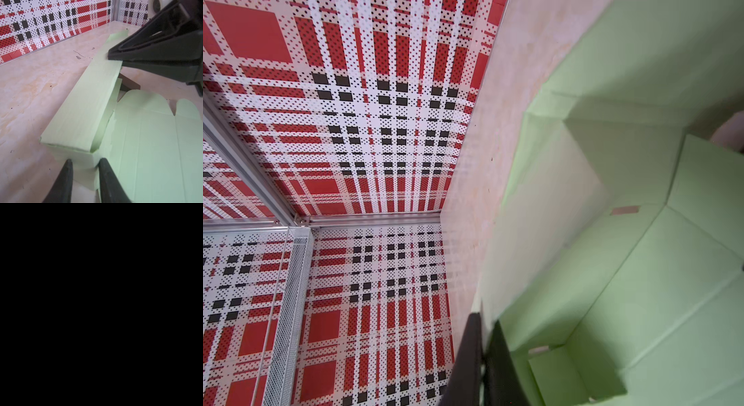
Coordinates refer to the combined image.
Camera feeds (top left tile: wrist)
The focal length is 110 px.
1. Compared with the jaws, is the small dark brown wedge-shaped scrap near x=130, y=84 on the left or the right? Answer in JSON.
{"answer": "right"}
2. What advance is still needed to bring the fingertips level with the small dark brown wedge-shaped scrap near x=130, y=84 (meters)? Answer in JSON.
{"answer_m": 0.18}
